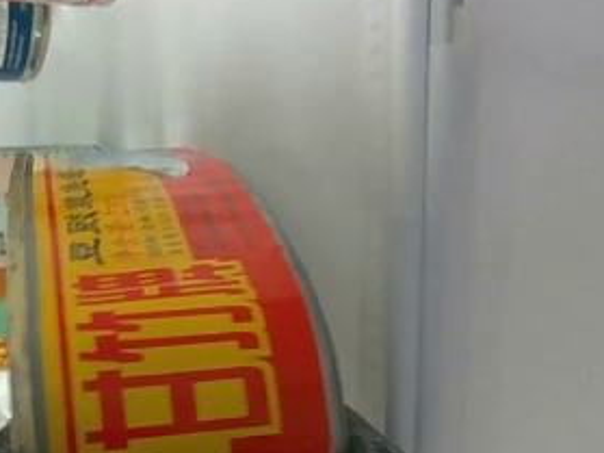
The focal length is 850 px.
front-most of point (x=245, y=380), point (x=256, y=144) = point (x=245, y=380)
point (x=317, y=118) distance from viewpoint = 16.8 centimetres
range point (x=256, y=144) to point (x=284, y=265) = 7.2 centimetres
